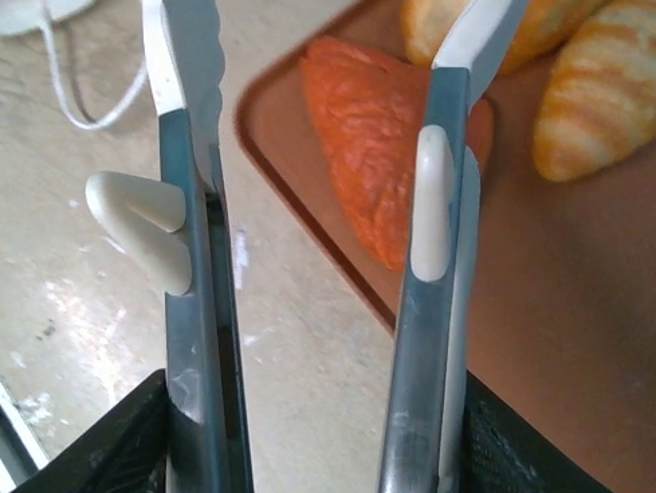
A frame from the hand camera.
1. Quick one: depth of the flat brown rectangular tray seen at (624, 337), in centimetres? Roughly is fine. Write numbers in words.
twenty-eight centimetres
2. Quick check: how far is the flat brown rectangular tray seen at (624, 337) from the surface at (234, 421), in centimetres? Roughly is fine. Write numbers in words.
twenty-six centimetres
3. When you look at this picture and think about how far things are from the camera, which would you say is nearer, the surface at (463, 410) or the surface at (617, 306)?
the surface at (463, 410)
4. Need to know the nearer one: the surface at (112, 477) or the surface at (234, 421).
the surface at (112, 477)
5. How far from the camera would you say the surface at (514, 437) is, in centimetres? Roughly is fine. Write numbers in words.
seven centimetres
